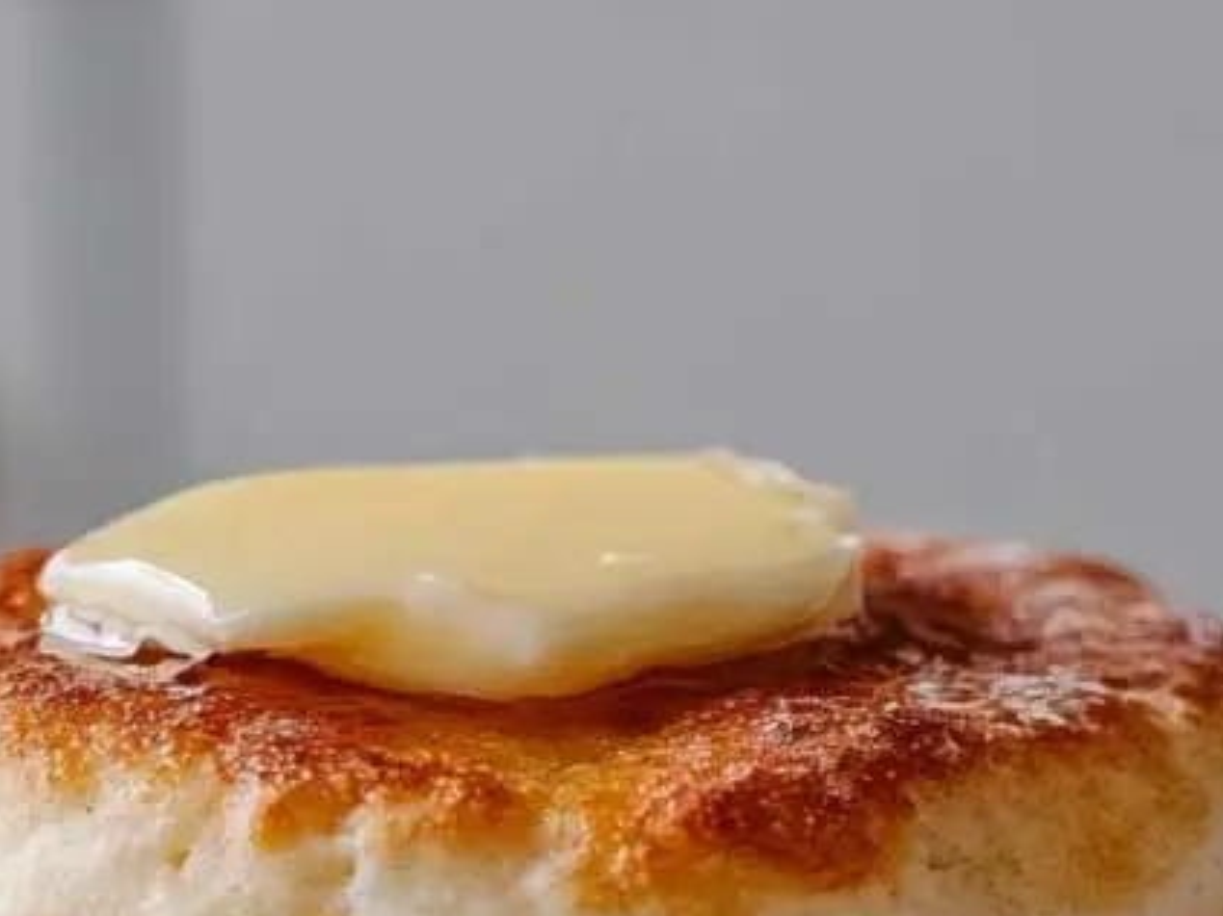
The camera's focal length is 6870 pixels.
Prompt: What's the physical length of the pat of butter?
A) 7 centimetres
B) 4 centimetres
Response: B)

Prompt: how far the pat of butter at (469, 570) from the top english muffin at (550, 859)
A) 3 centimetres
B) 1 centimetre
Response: A)

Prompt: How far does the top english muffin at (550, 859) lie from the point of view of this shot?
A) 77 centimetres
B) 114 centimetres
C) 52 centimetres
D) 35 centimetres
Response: D)

